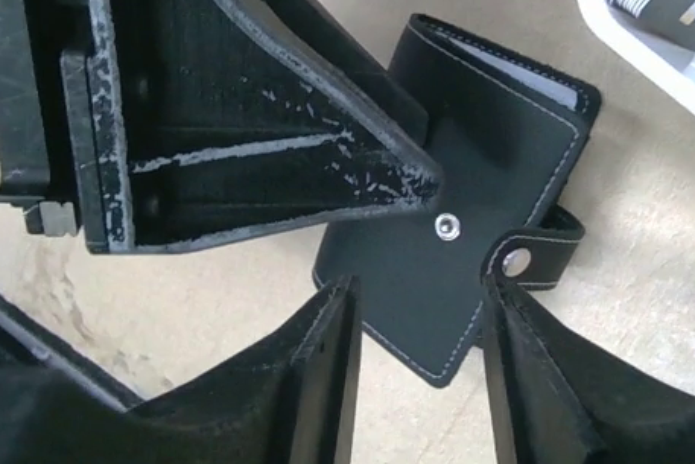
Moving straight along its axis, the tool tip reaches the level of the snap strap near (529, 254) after 3.8 centimeters.
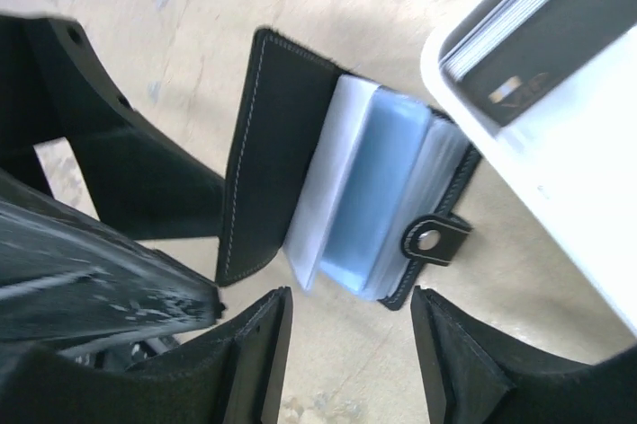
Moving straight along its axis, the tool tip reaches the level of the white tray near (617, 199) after 3.6 centimeters.
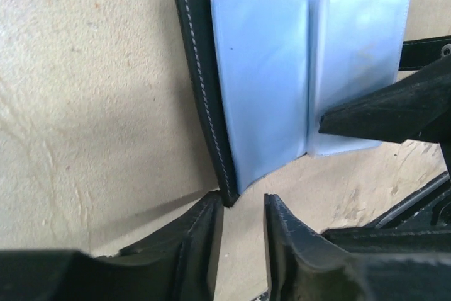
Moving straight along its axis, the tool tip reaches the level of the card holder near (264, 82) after 3.6 centimeters.
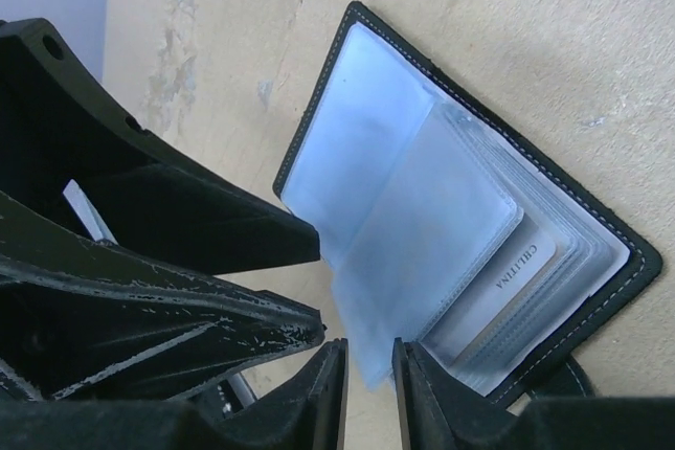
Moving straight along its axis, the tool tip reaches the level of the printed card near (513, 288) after 0.8 centimeters.
